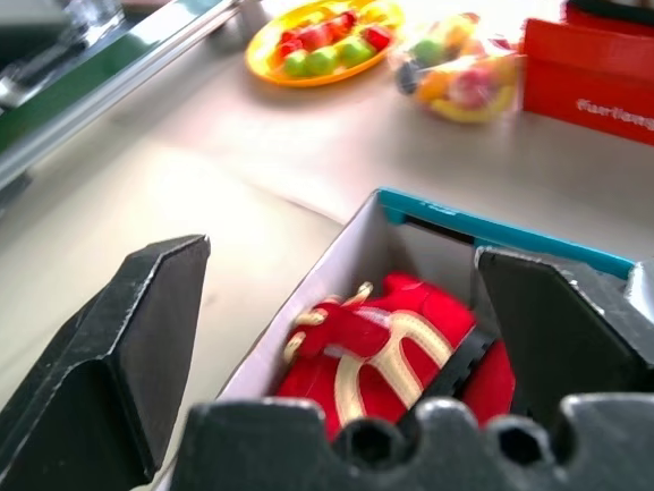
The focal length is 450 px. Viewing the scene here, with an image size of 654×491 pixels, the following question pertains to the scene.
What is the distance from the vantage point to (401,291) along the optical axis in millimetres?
237

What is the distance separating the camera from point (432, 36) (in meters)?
0.40

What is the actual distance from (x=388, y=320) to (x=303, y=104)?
0.31 m

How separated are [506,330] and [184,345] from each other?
0.213 feet

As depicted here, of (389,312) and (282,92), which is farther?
(282,92)

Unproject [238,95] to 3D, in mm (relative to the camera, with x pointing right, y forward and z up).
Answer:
(-101, 503, 171)

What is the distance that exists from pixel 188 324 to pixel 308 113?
15.90 inches

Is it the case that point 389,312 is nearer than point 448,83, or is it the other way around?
point 389,312

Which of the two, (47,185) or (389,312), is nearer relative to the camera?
(389,312)

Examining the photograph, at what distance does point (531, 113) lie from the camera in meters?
0.38

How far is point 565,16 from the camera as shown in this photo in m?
0.34

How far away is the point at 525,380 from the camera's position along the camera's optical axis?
3.40 inches

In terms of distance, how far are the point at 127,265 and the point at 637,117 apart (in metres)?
0.38

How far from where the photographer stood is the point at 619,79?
12.57 inches

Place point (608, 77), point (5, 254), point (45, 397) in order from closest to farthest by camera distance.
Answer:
1. point (45, 397)
2. point (608, 77)
3. point (5, 254)

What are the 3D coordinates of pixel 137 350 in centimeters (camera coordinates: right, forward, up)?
(-2.7, 6.3, -1.5)

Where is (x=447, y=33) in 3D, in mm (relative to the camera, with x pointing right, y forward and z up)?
(105, 391, 186)

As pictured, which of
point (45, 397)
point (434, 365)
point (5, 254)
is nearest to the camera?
point (45, 397)

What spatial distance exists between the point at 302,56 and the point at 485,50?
212mm

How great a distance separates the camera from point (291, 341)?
0.750 ft

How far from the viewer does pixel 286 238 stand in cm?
37.6

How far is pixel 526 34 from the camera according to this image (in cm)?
33.9
